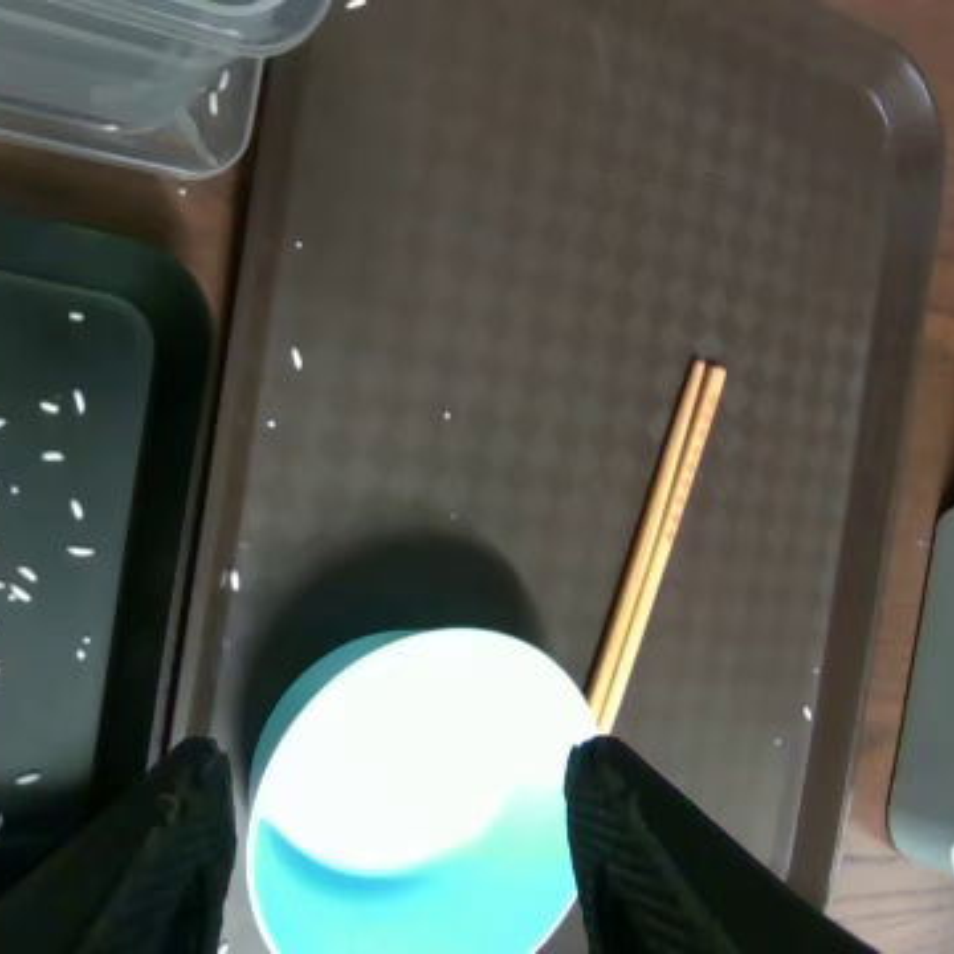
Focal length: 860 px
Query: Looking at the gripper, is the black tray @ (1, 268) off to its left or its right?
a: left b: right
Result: a
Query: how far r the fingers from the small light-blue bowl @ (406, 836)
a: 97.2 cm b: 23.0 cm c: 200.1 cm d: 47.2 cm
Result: b
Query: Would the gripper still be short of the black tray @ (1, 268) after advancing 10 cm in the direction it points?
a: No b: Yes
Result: b
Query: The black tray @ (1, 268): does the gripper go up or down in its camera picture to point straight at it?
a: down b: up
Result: b
